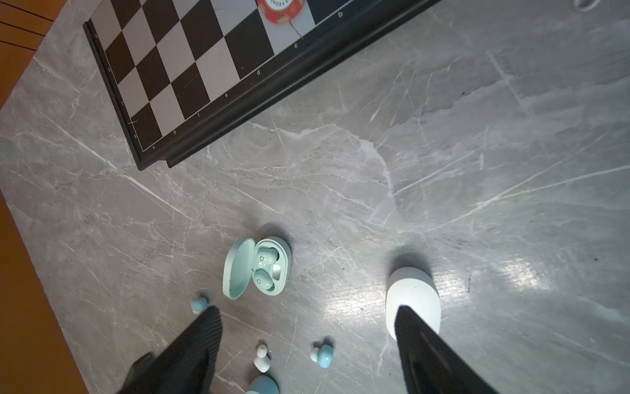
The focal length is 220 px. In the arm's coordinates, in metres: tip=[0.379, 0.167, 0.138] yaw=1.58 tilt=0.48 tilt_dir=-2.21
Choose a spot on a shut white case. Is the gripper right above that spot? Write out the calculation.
Shut white case: at (412, 296)
Where the gripper would land: (356, 224)
Gap right in the picture ≈ 0.051 m
Gap up in the picture ≈ -0.042 m
Picture right, in the arm's axes = (cos(yaw), sin(yaw)) = (cos(1.58), sin(1.58)) = (-0.009, 1.000)
Picture up, in the arm's axes = (-sin(yaw), cos(yaw)) = (-1.000, -0.009)
Move = gap right × picture right + gap up × picture up = 0.051 × (-0.009, 1.000) + (-0.042) × (-1.000, -0.009) = (0.042, 0.051) m
Target = tip + move = (0.379, 0.167) + (0.042, 0.051) = (0.421, 0.218) m
Distance to move = √(0.042² + 0.051²) = 0.066 m
Lined up (within 0.02 m)? 0.066 ≥ 0.02, so no
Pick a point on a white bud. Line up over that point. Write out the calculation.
White bud: at (263, 362)
Where the gripper would land: (356, 224)
Gap right in the picture ≈ -0.102 m
Gap up in the picture ≈ -0.169 m
Picture right, in the arm's axes = (cos(yaw), sin(yaw)) = (cos(1.58), sin(1.58)) = (-0.009, 1.000)
Picture up, in the arm's axes = (-sin(yaw), cos(yaw)) = (-1.000, -0.009)
Move = gap right × picture right + gap up × picture up = -0.102 × (-0.009, 1.000) + (-0.169) × (-1.000, -0.009) = (0.170, -0.100) m
Target = tip + move = (0.379, 0.167) + (0.170, -0.100) = (0.549, 0.067) m
Distance to move = √(0.170² + (-0.100)²) = 0.197 m
Lined up already (within 0.02 m)? 0.197 ≥ 0.02, so no
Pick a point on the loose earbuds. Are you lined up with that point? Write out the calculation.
Loose earbuds: at (322, 355)
Where the gripper would land: (356, 224)
Gap right in the picture ≈ -0.028 m
Gap up in the picture ≈ -0.133 m
Picture right, in the arm's axes = (cos(yaw), sin(yaw)) = (cos(1.58), sin(1.58)) = (-0.009, 1.000)
Picture up, in the arm's axes = (-sin(yaw), cos(yaw)) = (-1.000, -0.009)
Move = gap right × picture right + gap up × picture up = -0.028 × (-0.009, 1.000) + (-0.133) × (-1.000, -0.009) = (0.133, -0.027) m
Target = tip + move = (0.379, 0.167) + (0.133, -0.027) = (0.512, 0.140) m
Distance to move = √(0.133² + (-0.027)²) = 0.136 m
Lined up (within 0.02 m)? 0.136 ≥ 0.02, so no
